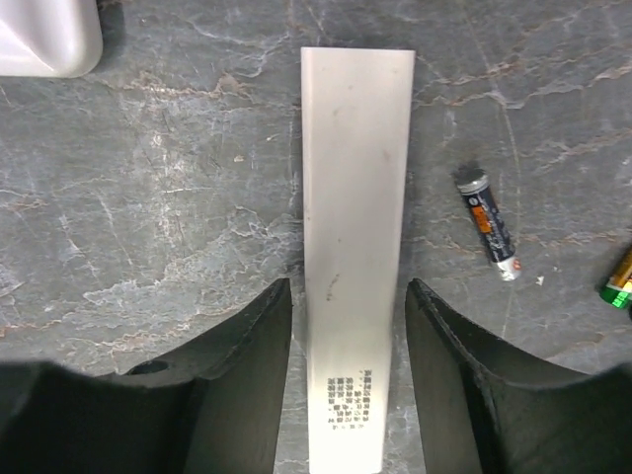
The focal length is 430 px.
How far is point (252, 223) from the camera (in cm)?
14.7
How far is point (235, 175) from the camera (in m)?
0.140
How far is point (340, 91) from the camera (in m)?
0.109
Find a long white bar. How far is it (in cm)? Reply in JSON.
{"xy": [356, 81], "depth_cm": 10.8}
